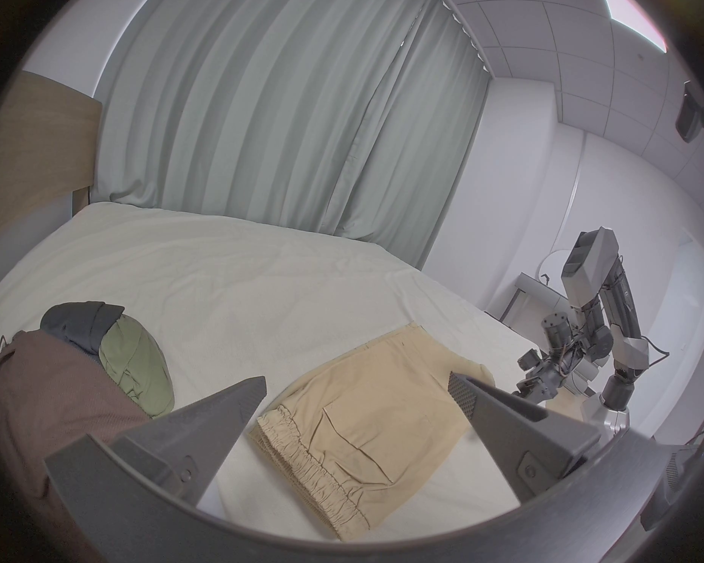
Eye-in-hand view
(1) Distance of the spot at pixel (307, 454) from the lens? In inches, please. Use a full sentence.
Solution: Seen from the camera, the spot at pixel (307, 454) lies at a depth of 6.1 in.
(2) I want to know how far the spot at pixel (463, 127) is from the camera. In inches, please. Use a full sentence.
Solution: In camera coordinates, the spot at pixel (463, 127) has a depth of 59.9 in.
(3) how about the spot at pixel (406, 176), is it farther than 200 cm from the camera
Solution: No
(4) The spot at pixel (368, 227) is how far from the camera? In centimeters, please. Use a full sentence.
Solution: The spot at pixel (368, 227) appears at a camera distance of 155.3 cm.
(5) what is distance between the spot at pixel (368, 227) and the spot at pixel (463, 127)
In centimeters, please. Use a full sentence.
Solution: The vector from the spot at pixel (368, 227) to the spot at pixel (463, 127) has a length of 153.3 cm.
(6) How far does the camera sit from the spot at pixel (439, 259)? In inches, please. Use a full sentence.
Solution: Looking through the camera, the spot at pixel (439, 259) is about 83.9 in away.
